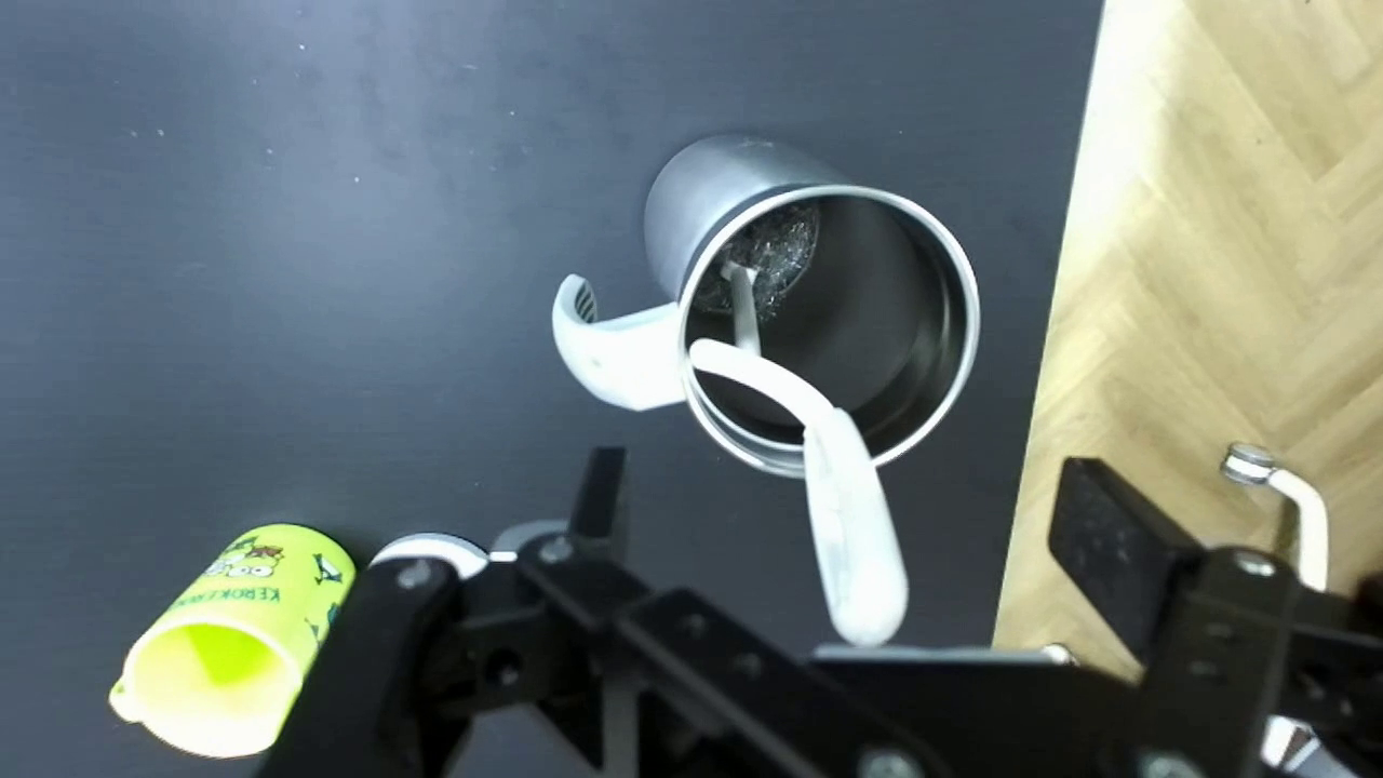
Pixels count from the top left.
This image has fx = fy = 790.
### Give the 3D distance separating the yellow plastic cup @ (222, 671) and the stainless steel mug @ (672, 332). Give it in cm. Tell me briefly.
Roughly 39.1 centimeters.

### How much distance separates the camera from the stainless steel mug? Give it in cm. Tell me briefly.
Close to 22.2 centimeters.

